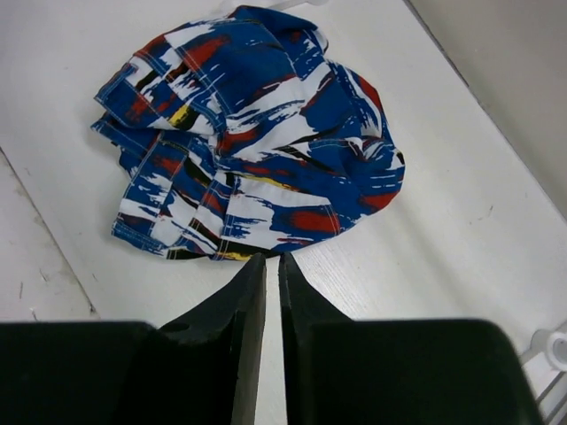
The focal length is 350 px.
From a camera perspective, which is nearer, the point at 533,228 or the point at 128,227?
the point at 128,227

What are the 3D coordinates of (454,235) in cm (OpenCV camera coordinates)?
(27.1, 3.2, 55.7)

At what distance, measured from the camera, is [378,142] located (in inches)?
18.96

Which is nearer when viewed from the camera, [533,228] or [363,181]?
[363,181]

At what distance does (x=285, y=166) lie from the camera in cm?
44.9

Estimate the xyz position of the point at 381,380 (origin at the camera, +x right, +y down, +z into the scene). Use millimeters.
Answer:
(8, 14, 30)

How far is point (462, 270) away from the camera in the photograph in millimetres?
544

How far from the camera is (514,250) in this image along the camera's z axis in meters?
0.58

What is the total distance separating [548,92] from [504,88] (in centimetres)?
7.1

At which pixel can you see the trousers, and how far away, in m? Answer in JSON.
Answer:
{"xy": [257, 142], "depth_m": 0.444}

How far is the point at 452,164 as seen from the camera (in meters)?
0.59

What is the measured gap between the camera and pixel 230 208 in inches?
17.11

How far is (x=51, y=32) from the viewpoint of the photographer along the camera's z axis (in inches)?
18.97

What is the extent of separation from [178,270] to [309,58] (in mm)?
346

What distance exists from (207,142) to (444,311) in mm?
421

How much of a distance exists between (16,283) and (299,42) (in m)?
0.48

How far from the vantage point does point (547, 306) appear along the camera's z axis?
0.56 meters

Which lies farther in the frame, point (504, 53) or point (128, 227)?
point (504, 53)
